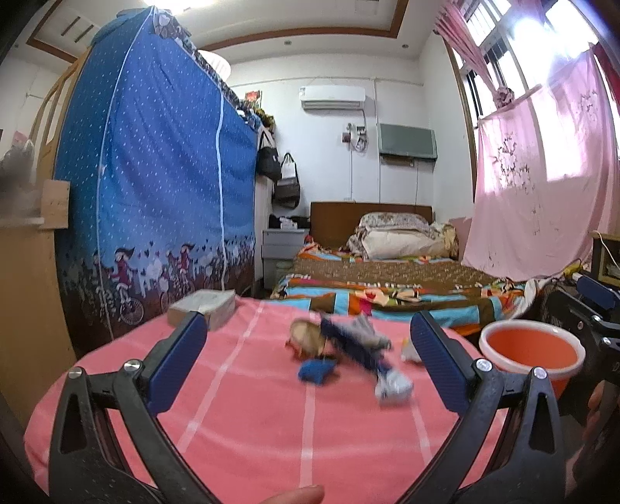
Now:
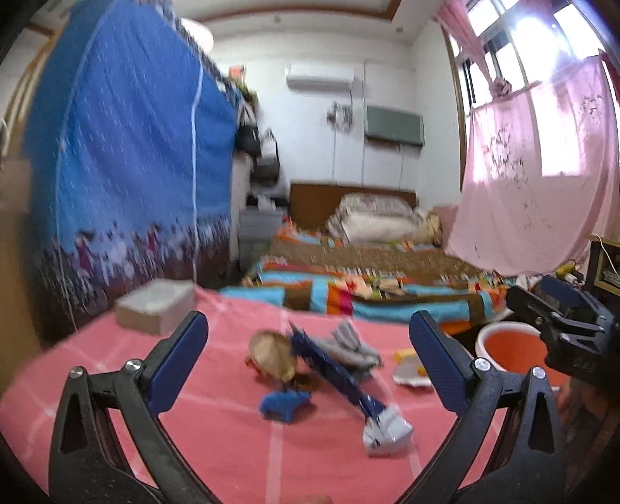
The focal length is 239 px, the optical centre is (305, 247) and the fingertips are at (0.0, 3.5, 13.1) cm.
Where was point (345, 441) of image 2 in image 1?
[362, 397]
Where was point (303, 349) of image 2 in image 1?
[330, 331]
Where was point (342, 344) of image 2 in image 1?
[359, 328]
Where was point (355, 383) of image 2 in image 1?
[367, 352]
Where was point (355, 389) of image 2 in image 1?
[369, 356]
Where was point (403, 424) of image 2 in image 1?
[405, 381]
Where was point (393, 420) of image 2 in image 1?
[397, 377]
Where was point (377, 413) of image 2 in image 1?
[385, 373]
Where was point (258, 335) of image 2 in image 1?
[295, 322]
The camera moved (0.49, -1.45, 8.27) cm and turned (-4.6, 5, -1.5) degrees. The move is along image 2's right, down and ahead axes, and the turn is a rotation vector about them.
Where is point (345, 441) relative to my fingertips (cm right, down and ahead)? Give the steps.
Match in image 1: (362, 397)
Lens distortion: too large to triangulate
Depth by eye ≈ 14.1 cm
Right of the camera ≈ 3.1 cm
Down from the camera ≈ 15.5 cm
Offset = (right, down, depth) − fingertips = (3.1, 15.5, 14.1) − (0.0, 3.5, 13.1) = (3.1, 12.0, 1.0) cm
Between the fingers? no
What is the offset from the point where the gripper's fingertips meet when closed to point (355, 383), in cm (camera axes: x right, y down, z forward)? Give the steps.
Match in image 1: (367, 352)
Lens distortion: too large to triangulate
Depth by eye ≈ 17.0 cm
Right of the camera ≈ 4.0 cm
Down from the camera ≈ 11.2 cm
Offset = (right, down, depth) − fingertips = (4.0, 11.2, 17.0) − (0.0, 3.5, 13.1) = (4.0, 7.7, 3.9) cm
Between the fingers? no
